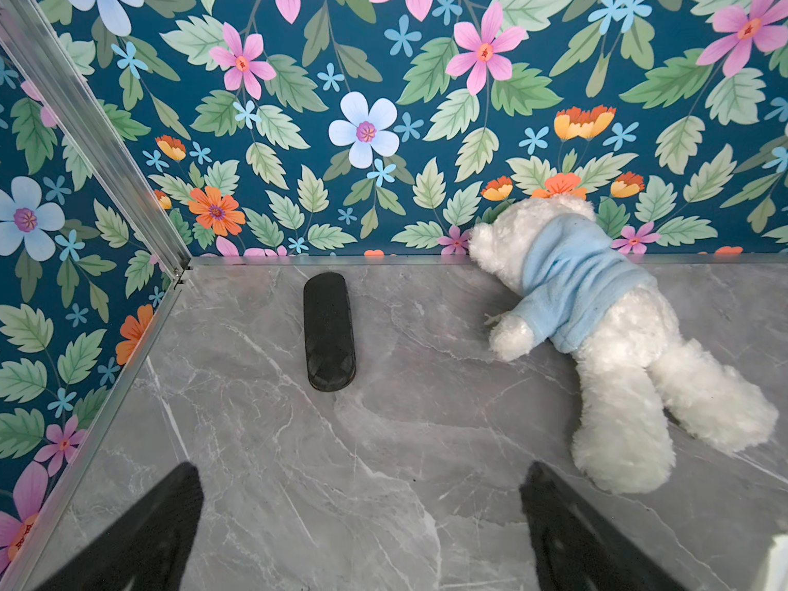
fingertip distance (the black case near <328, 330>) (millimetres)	334
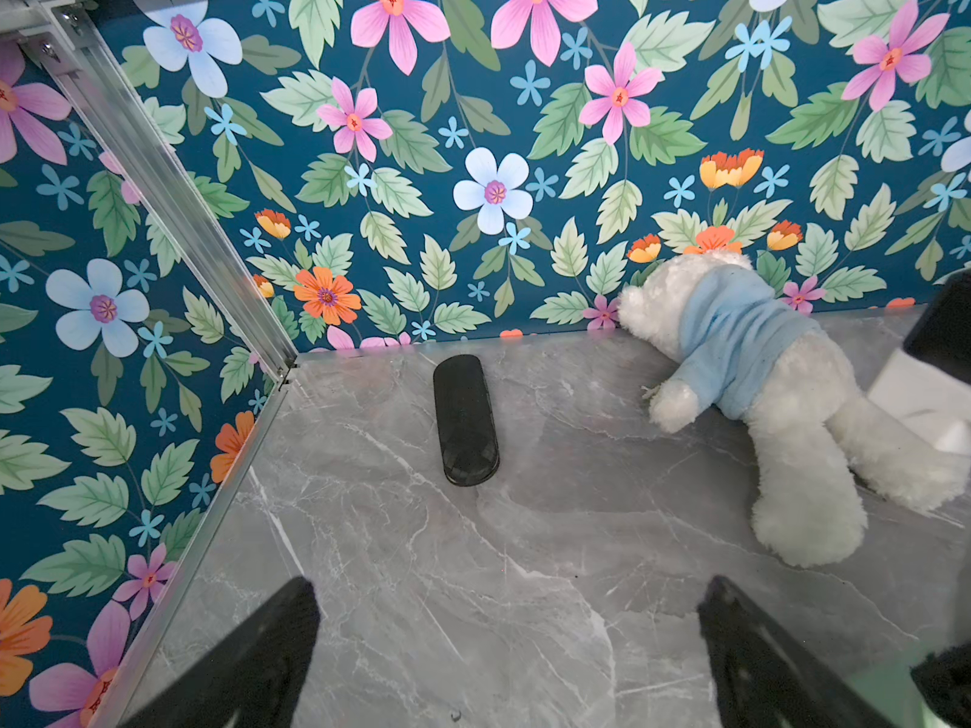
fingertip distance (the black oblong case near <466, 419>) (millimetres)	337
